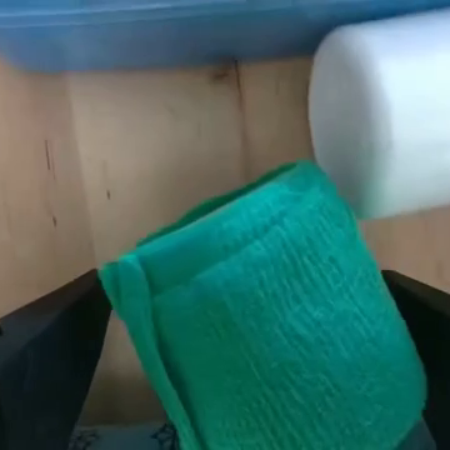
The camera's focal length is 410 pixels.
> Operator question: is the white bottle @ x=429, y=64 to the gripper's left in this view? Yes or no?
No
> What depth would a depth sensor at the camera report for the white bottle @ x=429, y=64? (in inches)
2.9
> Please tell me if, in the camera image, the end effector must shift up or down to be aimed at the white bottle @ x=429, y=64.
up
